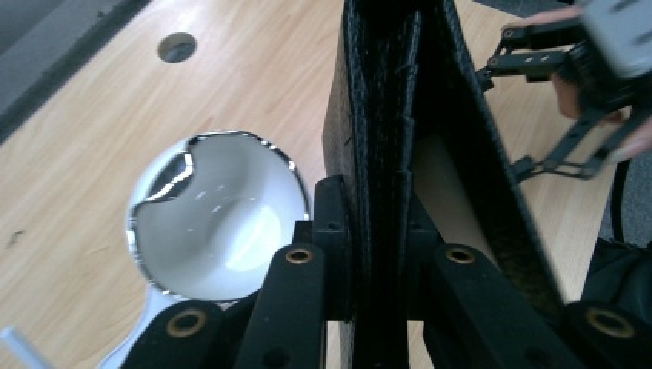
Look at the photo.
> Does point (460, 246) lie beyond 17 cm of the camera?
no
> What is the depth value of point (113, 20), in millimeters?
1199 mm
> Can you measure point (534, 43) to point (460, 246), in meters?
0.24 m
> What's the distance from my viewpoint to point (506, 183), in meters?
0.09 m
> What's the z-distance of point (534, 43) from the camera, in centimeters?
24 cm
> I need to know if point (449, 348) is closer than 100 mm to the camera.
yes
